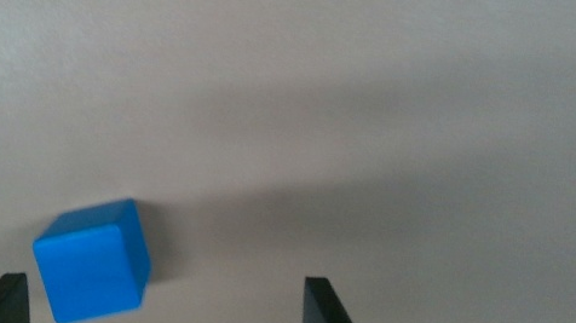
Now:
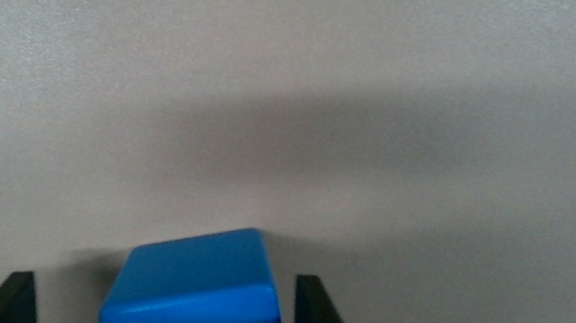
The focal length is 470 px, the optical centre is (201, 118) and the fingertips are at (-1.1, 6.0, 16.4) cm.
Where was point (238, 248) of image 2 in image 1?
[115, 208]
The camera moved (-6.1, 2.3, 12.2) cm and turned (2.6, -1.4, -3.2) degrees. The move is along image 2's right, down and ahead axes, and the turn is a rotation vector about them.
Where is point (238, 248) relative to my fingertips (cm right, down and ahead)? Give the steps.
Same point in image 1: (115, 208)
Lens distortion: small
Corrected for the turn = (115, 208) rotated by (-2.6, 1.4, 3.2) degrees = (121, 225)
Shift in x = 121 - 238 = -117 px
Pixels from centre = 121 - 201 = -80 px
Depth = (focal length * move right - pixels from centre * move ahead) / shift = (470 * (-6.1) - (-80) * 12.2) / (-117) = (-2867 - (-976)) / (-117) = -1891 / (-117) = 16.2 cm
Right of the camera = (x - centre x) * depth / focal length = (238 - 201) * 16.2 / 470 = 1.3 cm
Down from the camera = (y - centre y) * depth / focal length = (248 - 118) * 16.2 / 470 = 4.5 cm
Offset = (right, down, depth) - fingertips = (1.3, 4.5, 16.2) - (-1.1, 6.0, 16.4) = (2.4, -1.5, -0.2) cm
Between the fingers? maybe
